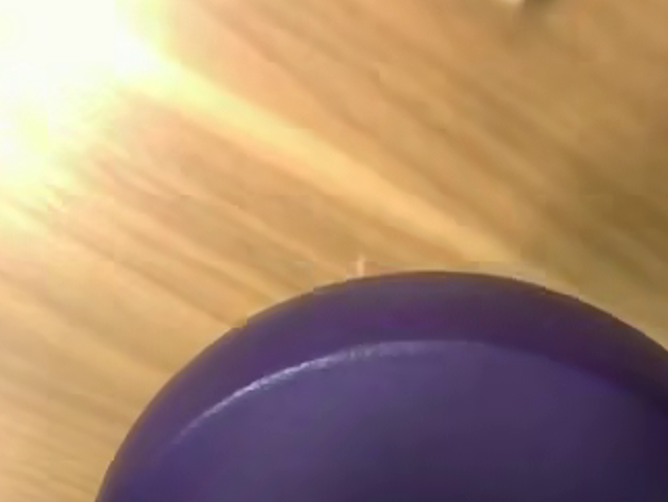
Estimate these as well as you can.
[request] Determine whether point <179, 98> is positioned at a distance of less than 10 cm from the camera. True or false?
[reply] False.
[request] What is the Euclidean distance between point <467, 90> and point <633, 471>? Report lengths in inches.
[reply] The distance is about 5.5 in.
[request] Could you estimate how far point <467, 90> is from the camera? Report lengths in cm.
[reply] Around 19.8 cm.
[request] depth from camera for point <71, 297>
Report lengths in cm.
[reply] 22.6 cm, roughly.
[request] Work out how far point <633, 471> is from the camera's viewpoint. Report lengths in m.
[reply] Looks like 0.072 m.
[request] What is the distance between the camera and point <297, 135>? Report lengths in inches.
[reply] Approximately 8.1 in.
